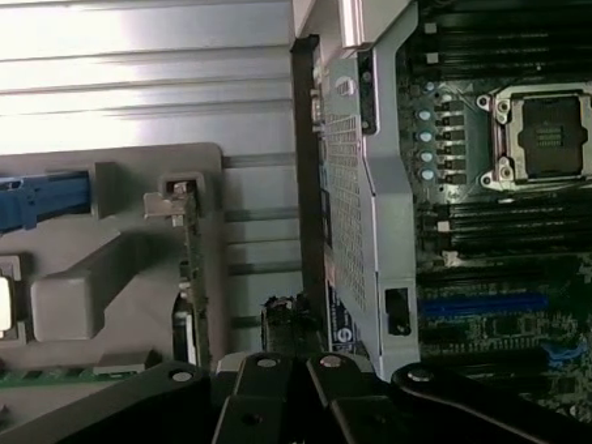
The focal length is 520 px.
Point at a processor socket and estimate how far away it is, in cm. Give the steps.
Pixel: (549, 128)
Edges: (546, 84), (551, 188)
Span in the image = √((551 - 546)² + (188 - 84)²) = 104 px
Real span ≈ 7.4 cm
Depth = focal length × real span / span in the image = 520 × 7.4 / 104 = 37.0 cm
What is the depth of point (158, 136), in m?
0.37
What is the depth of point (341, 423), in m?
0.08
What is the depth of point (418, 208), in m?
0.36
